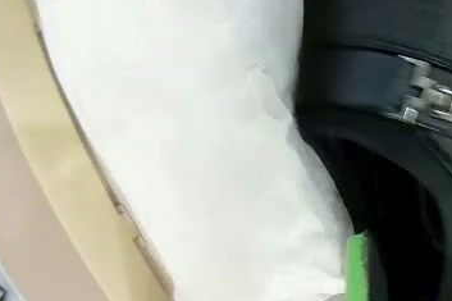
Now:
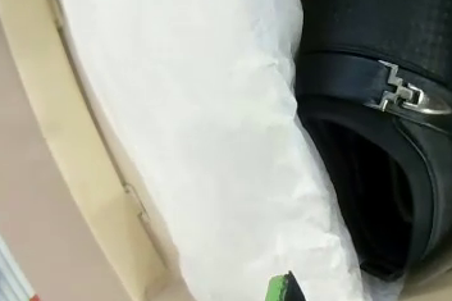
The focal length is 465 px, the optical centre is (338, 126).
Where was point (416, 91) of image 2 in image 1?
[448, 94]
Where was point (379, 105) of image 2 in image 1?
[399, 114]
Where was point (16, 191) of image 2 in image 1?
[9, 209]
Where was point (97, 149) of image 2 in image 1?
[85, 165]
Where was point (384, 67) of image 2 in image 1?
[406, 64]
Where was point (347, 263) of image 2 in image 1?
out of view
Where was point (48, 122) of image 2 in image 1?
[28, 136]
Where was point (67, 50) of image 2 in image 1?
[48, 56]
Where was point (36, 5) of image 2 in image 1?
[13, 7]
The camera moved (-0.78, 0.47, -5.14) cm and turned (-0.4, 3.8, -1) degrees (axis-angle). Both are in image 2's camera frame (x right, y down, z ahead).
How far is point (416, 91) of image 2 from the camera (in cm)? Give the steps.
Match in image 1: (448, 94)
Lens distortion: small
Without the rotation = (448, 94) rotated by (0.4, -3.8, 1) degrees = (416, 93)
Disparity in y = 93 - 91 = 2 px, too small to triangulate
Depth ≈ 22.8 cm
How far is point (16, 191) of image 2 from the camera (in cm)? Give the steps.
Match in image 1: (9, 209)
Lens distortion: too large to triangulate
Depth ≈ 38.2 cm
